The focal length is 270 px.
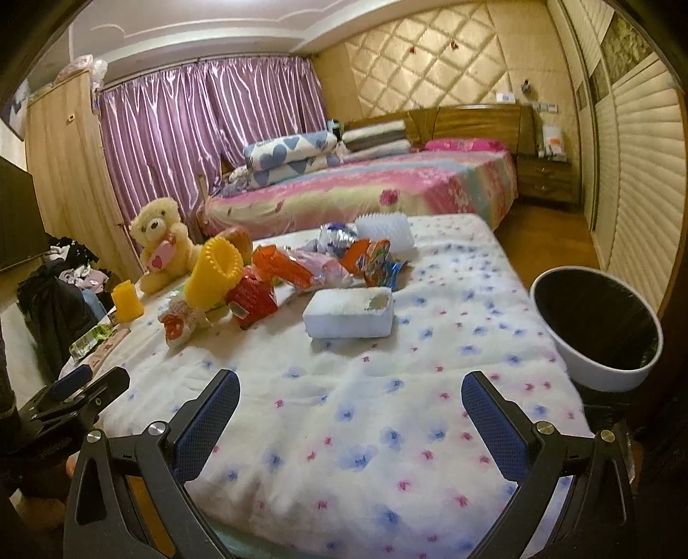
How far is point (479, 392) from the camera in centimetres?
8.6

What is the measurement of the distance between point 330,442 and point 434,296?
166mm

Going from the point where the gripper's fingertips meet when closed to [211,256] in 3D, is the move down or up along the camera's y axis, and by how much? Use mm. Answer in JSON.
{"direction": "up", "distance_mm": 76}

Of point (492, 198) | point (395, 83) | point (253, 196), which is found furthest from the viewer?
point (395, 83)

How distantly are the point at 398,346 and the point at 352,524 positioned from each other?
0.14 metres

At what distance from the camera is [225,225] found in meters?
1.42

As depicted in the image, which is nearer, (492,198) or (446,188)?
(446,188)

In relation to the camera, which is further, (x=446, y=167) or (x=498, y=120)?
(x=498, y=120)

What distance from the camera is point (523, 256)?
1132mm

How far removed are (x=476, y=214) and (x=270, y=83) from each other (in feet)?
9.05

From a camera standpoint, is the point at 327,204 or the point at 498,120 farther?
the point at 498,120

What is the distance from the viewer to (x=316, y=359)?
0.21 m

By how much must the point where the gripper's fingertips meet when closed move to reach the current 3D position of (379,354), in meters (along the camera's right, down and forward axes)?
(0.022, 0.009, 0.072)

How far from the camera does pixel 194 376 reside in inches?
8.61

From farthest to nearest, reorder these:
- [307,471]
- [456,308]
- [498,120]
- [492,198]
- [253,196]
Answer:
[498,120] → [253,196] → [492,198] → [456,308] → [307,471]

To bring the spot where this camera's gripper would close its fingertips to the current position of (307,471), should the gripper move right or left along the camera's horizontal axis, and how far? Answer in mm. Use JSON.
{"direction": "left", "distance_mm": 26}

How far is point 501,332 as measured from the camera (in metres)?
0.19

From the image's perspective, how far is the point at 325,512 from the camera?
0.351 feet

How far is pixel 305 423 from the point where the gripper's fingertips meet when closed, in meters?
0.06

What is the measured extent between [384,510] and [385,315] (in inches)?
5.53

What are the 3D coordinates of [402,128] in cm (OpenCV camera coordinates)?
(43.8, -139.0, 184.9)

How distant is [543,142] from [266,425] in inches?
100.09

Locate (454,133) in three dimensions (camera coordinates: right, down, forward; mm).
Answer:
(994, -1540, 2016)

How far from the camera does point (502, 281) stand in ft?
0.80

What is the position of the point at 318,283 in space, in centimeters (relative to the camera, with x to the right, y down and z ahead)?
(-3.1, -1.3, 27.2)

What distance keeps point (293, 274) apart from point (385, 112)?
3009mm

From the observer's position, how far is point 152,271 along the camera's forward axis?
1.439 feet
